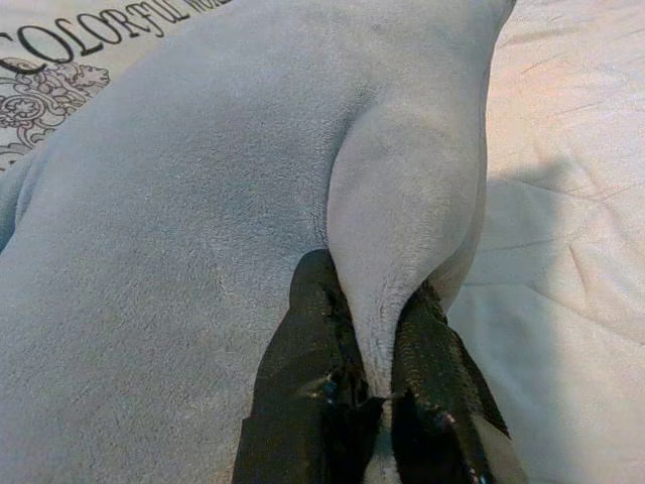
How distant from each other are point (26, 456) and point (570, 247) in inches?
11.24

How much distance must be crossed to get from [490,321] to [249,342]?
0.199 metres

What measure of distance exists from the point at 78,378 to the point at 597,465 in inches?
8.49

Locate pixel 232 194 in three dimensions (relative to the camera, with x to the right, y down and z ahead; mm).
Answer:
(-24, -12, 110)

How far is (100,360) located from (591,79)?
0.483m

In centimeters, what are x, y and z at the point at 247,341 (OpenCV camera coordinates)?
(-1.7, 2.2, 9.2)

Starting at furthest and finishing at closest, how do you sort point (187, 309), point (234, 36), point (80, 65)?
point (80, 65)
point (234, 36)
point (187, 309)

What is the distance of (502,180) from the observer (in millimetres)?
347

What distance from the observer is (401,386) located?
0.062m

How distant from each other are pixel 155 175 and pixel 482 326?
209 millimetres

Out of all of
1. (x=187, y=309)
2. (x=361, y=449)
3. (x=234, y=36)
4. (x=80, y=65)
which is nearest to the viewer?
(x=361, y=449)

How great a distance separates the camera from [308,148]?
0.112m

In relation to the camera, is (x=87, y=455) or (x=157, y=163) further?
(x=157, y=163)

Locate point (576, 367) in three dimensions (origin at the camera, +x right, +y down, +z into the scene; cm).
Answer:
(13.0, 6.5, 21.1)

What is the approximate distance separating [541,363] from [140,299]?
0.208 m

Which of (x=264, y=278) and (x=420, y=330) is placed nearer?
(x=420, y=330)

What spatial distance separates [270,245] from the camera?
0.104 m

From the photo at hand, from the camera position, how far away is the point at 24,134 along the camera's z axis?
39.3 centimetres

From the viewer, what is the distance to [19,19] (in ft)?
1.535

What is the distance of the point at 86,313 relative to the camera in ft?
0.313

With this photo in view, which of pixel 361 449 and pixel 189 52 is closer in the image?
pixel 361 449

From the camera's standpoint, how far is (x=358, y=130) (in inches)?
4.33

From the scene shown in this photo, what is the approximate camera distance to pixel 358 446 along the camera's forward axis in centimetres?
6.4
